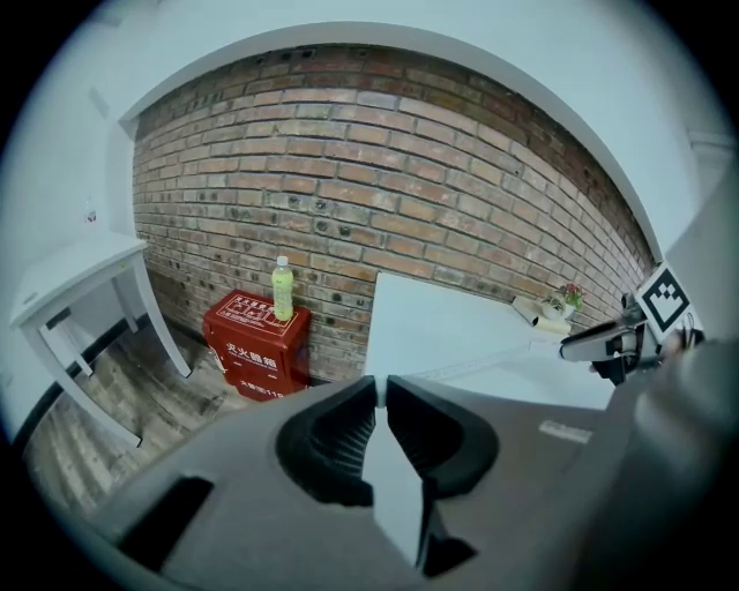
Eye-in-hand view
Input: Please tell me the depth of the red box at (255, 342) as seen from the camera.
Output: Roughly 0.483 m
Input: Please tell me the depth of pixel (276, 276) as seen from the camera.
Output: Roughly 0.468 m
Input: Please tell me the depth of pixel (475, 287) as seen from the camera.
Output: Roughly 0.567 m
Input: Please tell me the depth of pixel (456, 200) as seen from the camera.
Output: Roughly 0.449 m
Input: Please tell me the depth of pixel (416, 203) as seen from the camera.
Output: Roughly 0.464 m
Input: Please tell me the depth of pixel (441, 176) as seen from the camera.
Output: Roughly 0.423 m
